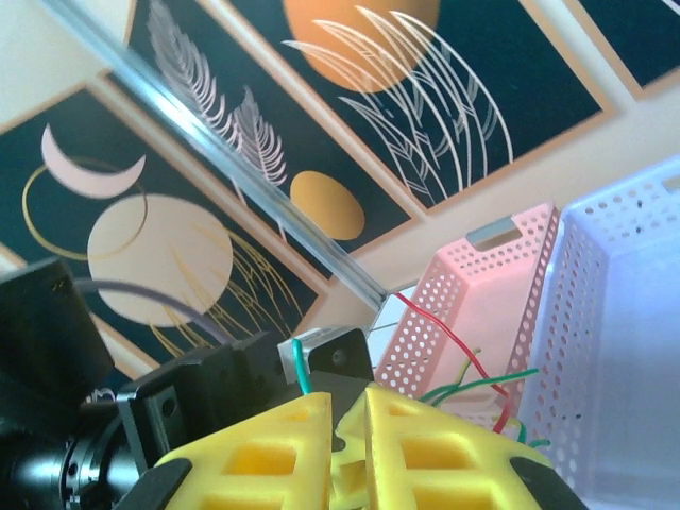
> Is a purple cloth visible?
Nope.
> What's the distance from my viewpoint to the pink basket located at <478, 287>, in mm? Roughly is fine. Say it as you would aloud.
Six hundred fifty-three millimetres.
